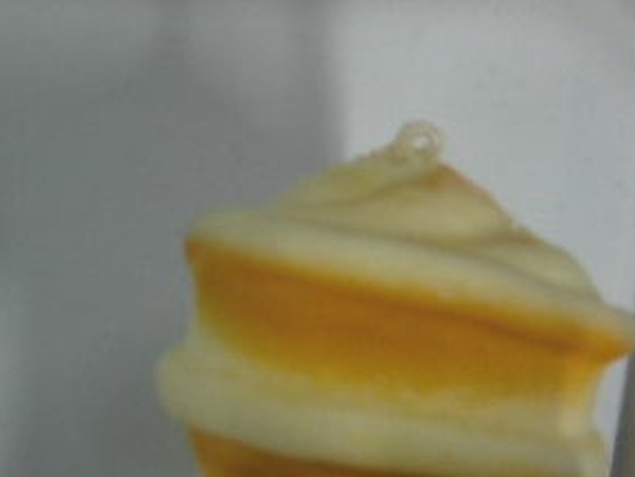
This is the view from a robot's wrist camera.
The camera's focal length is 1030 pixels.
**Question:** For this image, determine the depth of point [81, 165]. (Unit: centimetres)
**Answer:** 19.0 centimeters

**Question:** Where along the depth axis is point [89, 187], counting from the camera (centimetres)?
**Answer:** 19.1 centimeters

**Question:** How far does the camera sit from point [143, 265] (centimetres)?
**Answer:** 19.5 centimeters

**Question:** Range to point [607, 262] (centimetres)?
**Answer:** 19.7 centimeters

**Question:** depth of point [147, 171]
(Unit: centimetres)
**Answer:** 19.0 centimeters

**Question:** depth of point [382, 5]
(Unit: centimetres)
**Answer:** 18.3 centimeters

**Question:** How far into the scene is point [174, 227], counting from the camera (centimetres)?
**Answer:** 19.3 centimeters

